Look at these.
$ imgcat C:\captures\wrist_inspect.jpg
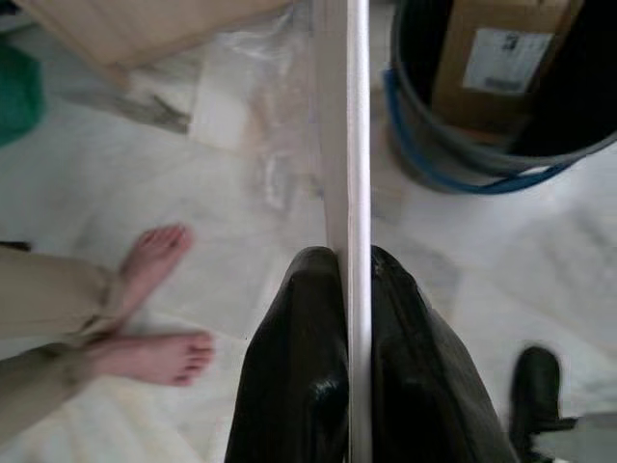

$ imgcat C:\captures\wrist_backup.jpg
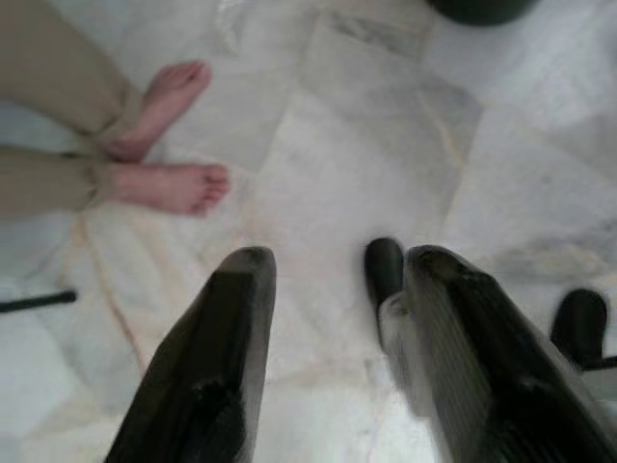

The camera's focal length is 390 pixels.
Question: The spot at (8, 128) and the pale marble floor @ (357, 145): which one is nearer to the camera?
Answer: the pale marble floor @ (357, 145)

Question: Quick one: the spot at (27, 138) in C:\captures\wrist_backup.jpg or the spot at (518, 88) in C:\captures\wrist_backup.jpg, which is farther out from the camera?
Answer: the spot at (27, 138) in C:\captures\wrist_backup.jpg

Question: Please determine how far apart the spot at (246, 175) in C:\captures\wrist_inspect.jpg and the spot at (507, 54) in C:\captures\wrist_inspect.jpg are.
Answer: 455 millimeters

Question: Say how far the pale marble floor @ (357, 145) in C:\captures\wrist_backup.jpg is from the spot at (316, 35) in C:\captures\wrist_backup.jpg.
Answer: 212 millimeters

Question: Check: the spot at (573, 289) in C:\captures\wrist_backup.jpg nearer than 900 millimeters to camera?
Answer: yes

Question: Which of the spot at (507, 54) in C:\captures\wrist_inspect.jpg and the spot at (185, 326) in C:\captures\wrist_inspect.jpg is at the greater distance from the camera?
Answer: the spot at (185, 326) in C:\captures\wrist_inspect.jpg

